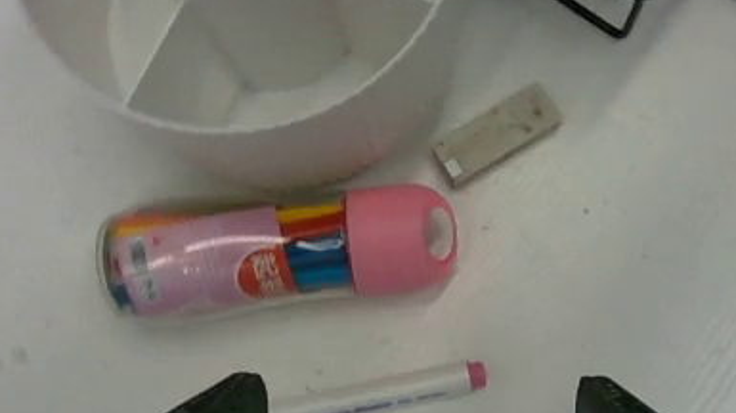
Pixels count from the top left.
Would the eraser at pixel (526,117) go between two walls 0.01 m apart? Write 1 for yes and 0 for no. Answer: 0
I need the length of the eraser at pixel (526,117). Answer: Around 0.055 m
